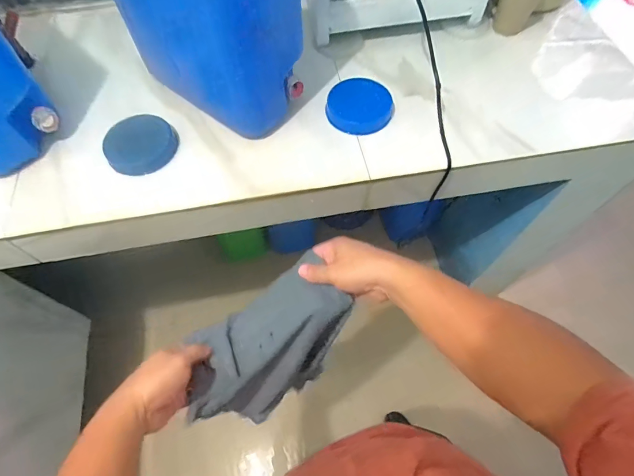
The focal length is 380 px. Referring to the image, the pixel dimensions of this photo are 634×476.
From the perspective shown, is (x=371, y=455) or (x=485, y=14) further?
(x=485, y=14)

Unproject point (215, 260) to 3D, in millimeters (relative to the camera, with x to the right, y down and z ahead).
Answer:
(-389, 87, 1451)

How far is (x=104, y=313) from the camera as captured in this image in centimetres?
109.6

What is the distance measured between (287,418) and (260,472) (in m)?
0.234

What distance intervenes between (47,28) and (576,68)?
1196 millimetres

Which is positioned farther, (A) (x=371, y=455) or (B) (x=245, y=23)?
(B) (x=245, y=23)

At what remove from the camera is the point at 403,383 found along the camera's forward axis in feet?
4.649

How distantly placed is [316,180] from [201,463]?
3.982 feet

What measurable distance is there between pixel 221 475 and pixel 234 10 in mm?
1490

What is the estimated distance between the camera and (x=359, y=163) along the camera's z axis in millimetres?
656

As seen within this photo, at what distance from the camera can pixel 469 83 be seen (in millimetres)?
713

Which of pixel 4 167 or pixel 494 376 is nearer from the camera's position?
pixel 494 376

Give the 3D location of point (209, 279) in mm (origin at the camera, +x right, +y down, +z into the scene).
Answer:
(-412, 158, 1452)

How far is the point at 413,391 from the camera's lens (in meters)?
1.401

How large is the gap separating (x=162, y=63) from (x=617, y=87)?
896mm

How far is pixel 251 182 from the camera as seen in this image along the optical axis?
0.649 meters

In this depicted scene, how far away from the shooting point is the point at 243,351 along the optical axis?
50.0 centimetres

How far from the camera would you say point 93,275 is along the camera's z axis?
1.073 metres

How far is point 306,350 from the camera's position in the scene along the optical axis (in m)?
0.562

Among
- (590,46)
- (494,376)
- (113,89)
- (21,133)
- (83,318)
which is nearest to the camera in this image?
(494,376)

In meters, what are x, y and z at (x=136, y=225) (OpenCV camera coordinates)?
(-0.306, -0.021, 0.638)

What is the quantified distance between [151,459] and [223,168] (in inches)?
42.06

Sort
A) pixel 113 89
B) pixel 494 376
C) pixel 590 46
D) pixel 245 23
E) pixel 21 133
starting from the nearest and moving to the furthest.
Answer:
pixel 494 376 → pixel 245 23 → pixel 21 133 → pixel 113 89 → pixel 590 46
